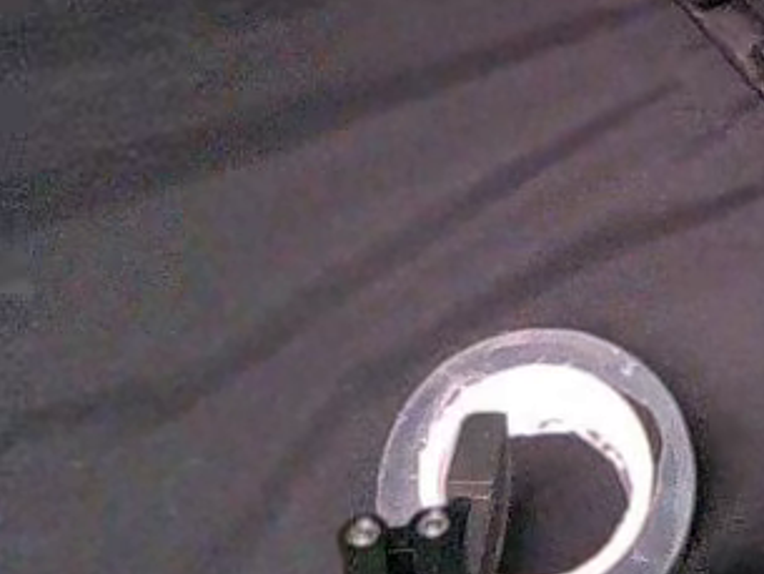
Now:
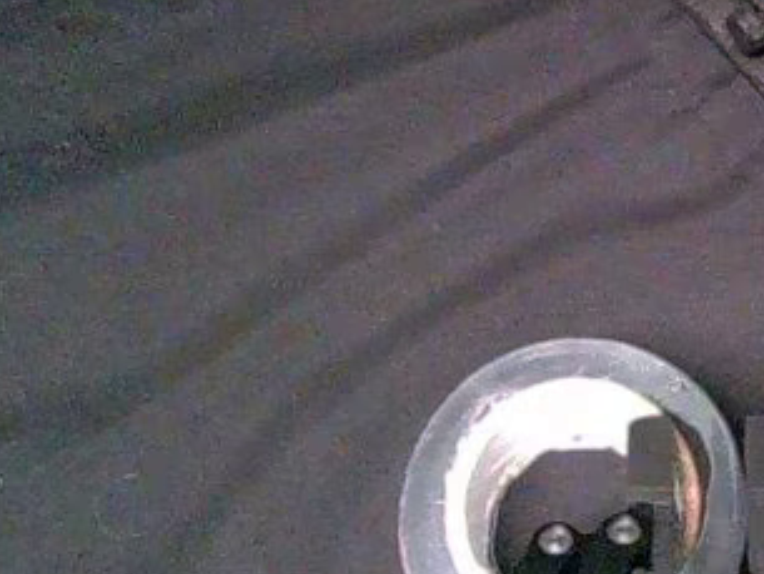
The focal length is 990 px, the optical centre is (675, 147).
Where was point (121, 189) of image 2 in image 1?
[184, 196]
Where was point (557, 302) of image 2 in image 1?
[592, 308]
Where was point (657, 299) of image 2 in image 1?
[685, 307]
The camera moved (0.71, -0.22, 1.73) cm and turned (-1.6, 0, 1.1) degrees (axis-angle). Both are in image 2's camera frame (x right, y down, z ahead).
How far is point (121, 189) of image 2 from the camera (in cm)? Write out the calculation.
Match in image 1: (184, 196)
Lens distortion: small
Without the rotation = (184, 196) rotated by (1.6, 0, -1.1) degrees = (185, 178)
Parallax in x = 185 - 121 = 64 px
Pixels from centre = 185 - 675 = -490 px
Depth = (focal length · move right - pixels from centre · move ahead) / parallax = (990 · 0.71 - (-490) · 1.73) / 64 = (702.9 - (-847.7)) / 64 = 1550.6 / 64 = 24.2 cm
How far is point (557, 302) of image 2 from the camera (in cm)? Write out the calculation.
Match in image 1: (592, 308)
Lens distortion: small
Without the rotation = (592, 308) rotated by (1.6, 0, -1.1) degrees = (595, 281)
Parallax in x = 595 - 557 = 38 px
Pixels from centre = 595 - 675 = -80 px
Depth = (focal length · move right - pixels from centre · move ahead) / parallax = (990 · 0.71 - (-80) · 1.73) / 38 = (702.9 - (-138.4)) / 38 = 841.3 / 38 = 22.1 cm
